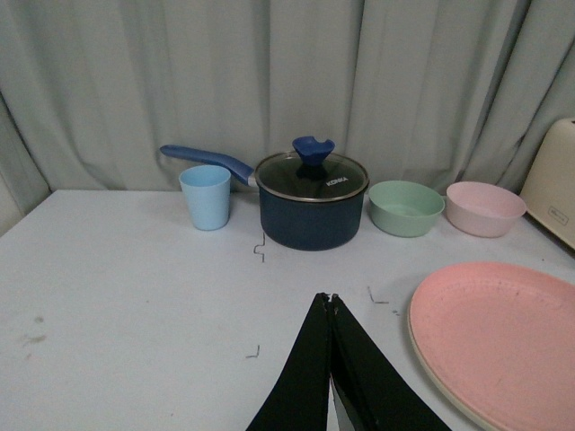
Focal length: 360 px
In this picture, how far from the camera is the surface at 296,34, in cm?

48.6 centimetres.

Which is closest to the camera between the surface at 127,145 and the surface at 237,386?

The surface at 237,386.

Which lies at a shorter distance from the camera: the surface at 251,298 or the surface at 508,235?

The surface at 251,298.

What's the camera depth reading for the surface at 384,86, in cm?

52.6 centimetres.

